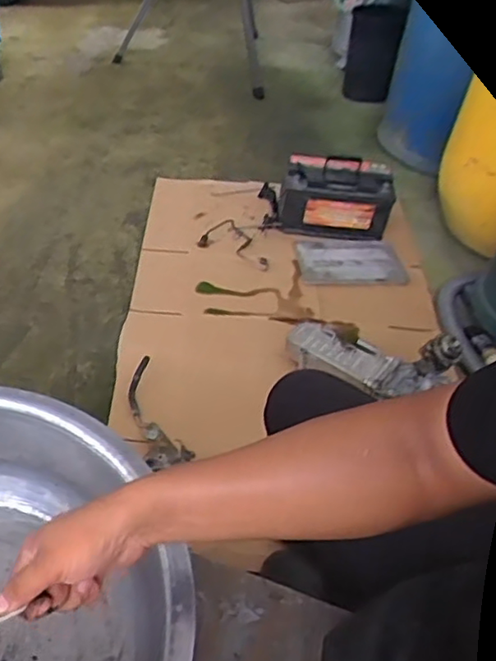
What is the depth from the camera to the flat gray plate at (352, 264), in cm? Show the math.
Opposite edges: (297, 262), (401, 262)
True span across the line of sight ≈ 29.2 cm
Span in pixels = 401 - 297 = 104 px
Focal length ≈ 620 px
Depth = focal length · true span / span in pixels = 620 · 29.2 / 104 = 174.1 cm
